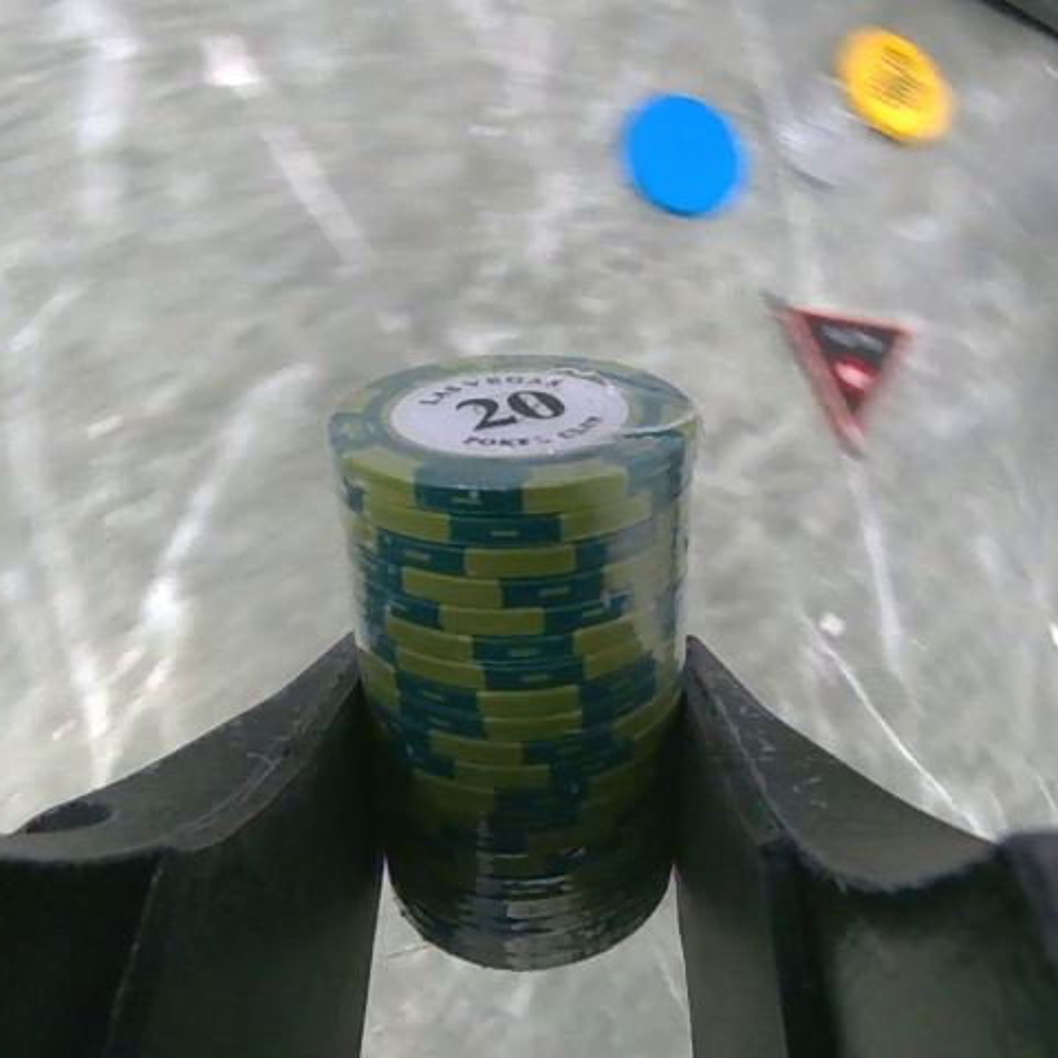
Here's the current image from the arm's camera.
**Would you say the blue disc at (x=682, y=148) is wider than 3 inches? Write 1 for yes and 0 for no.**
0

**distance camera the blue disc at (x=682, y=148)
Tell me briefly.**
I'd estimate 14.8 inches.

